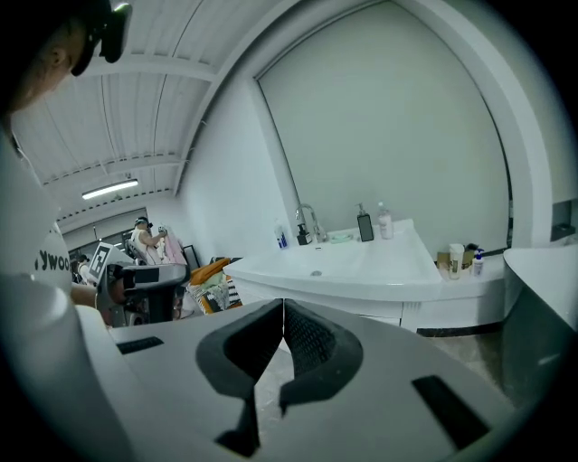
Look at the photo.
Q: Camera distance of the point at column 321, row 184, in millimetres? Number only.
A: 996
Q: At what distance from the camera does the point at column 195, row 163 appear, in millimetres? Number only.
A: 1967
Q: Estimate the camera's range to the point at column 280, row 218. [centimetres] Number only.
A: 108.0
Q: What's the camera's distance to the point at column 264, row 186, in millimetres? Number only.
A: 1105
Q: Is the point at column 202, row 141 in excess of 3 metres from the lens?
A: No.
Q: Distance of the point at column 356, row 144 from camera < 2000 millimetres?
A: Yes.
